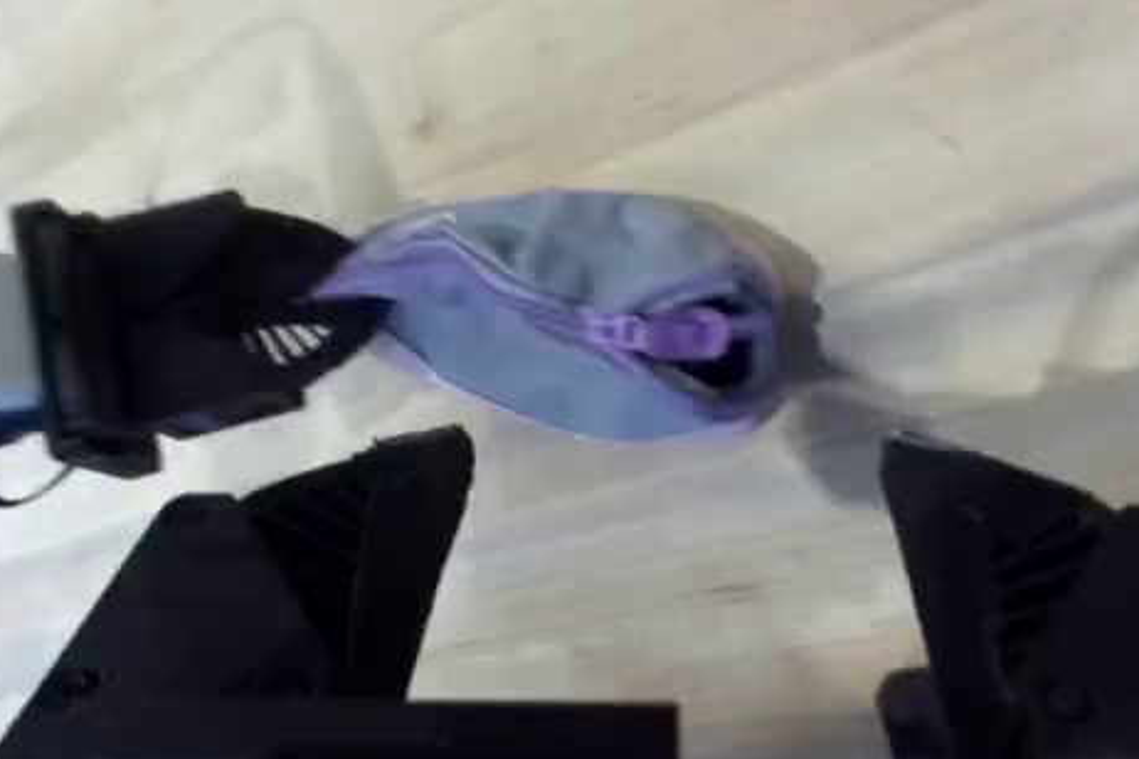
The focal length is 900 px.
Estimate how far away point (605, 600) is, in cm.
42.5
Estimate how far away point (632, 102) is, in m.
0.394
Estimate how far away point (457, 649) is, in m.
0.467
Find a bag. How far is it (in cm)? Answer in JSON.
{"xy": [585, 306], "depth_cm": 32.9}
